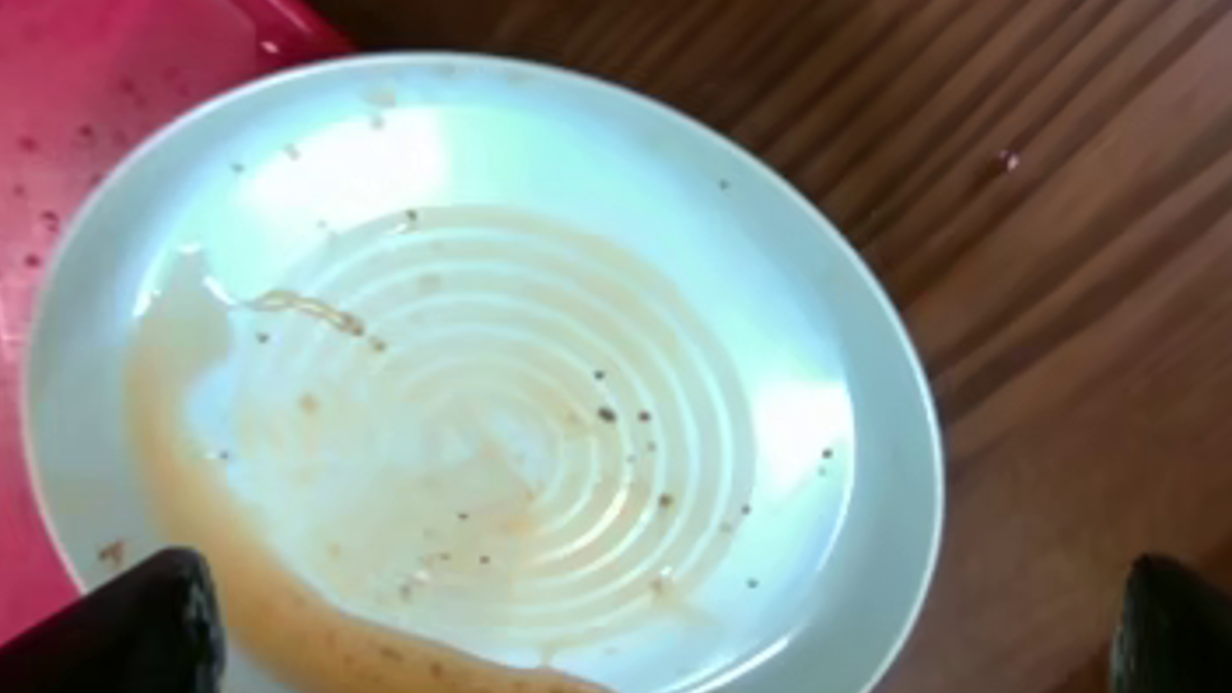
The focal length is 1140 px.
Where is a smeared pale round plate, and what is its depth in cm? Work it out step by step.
Pixel: (530, 390)
Opposite edges: (29, 437), (936, 437)
Size in the image = 936 - 29 = 907 px
True size ≈ 18.5 cm
Distance = focal length × true size / size in the image = 1140 × 18.5 / 907 = 23.3 cm
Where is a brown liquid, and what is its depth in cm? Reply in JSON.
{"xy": [383, 677], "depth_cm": 27.1}
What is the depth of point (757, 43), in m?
0.232
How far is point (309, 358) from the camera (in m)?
0.246
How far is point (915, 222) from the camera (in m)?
0.244
